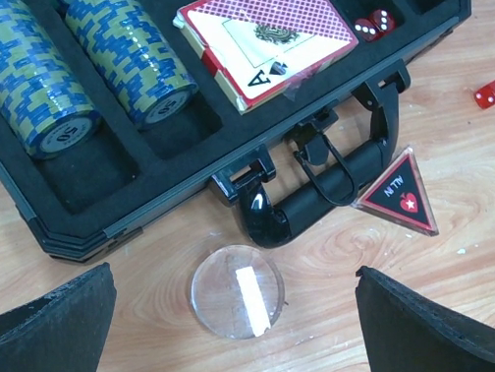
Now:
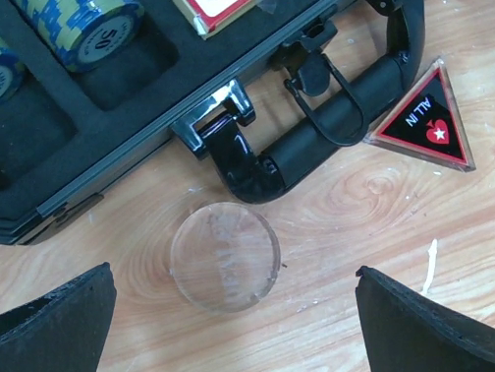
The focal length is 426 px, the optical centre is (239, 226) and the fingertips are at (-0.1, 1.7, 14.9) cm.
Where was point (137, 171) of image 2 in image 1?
[169, 215]
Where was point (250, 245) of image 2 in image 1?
[259, 283]
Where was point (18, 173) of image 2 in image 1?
[82, 204]
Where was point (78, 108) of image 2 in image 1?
[142, 155]
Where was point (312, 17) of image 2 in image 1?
[321, 106]
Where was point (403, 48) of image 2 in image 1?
[383, 136]
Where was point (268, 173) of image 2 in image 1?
[280, 222]
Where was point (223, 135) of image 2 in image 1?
[250, 187]
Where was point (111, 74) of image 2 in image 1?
[162, 134]
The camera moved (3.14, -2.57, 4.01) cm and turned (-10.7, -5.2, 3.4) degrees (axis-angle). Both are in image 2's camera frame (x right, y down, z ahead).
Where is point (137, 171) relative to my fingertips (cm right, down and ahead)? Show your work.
Same point in image 1: (169, 215)
Lens distortion: small
With the camera's turn undone = (169, 215) rotated by (10.7, 5.2, -3.4) degrees = (204, 138)
Parallax in x = 204 - 137 = 67 px
Pixels from centre = 204 - 239 = -35 px
Depth = (focal length × move right - pixels from centre × move ahead) / parallax = (426 × 3.14 - (-35) × 4.01) / 67 = (1337.64 - (-140.35)) / 67 = 1477.99 / 67 = 22.1 cm
Right of the camera = (x - centre x) × depth / focal length = (137 - 239) × 22.1 / 426 = -5.3 cm
Down from the camera = (y - centre y) × depth / focal length = (171 - 226) × 22.1 / 426 = -2.9 cm
From the fingertips = (right, down, depth) - fingertips = (-5.3, -2.9, 22.1) - (-0.1, 1.7, 14.9) = (-5.2, -4.6, 7.2) cm
Would closing now pinch that exact spot? no
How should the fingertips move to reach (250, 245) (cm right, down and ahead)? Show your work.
Same point in image 1: (259, 283)
Lens distortion: small
With the camera's turn undone = (259, 283) rotated by (10.7, 5.2, -3.4) degrees = (299, 201)
Parallax in x = 299 - 250 = 49 px
Pixels from centre = 299 - 239 = 60 px
Depth = (focal length × move right - pixels from centre × move ahead) / parallax = (426 × 3.14 - 60 × 4.01) / 49 = (1337.64 - 240.6) / 49 = 1097.04 / 49 = 22.4 cm
Right of the camera = (x - centre x) × depth / focal length = (250 - 239) × 22.4 / 426 = 0.6 cm
Down from the camera = (y - centre y) × depth / focal length = (245 - 226) × 22.4 / 426 = 1.0 cm
From the fingertips = (right, down, depth) - fingertips = (0.6, 1.0, 22.4) - (-0.1, 1.7, 14.9) = (0.7, -0.7, 7.5) cm
Would closing now pinch that exact spot? no
